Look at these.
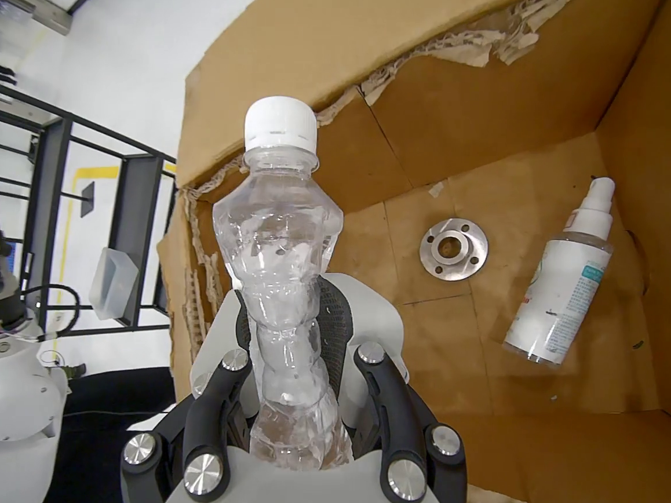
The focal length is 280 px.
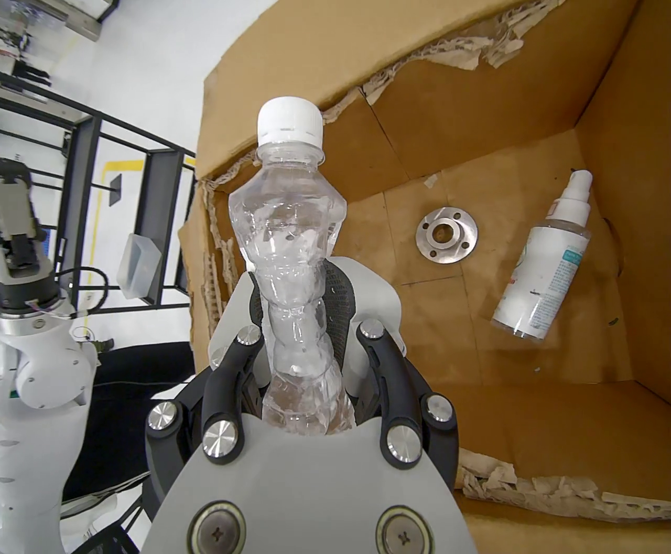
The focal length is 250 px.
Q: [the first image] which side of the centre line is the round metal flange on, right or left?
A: right
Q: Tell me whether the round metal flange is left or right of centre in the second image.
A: right
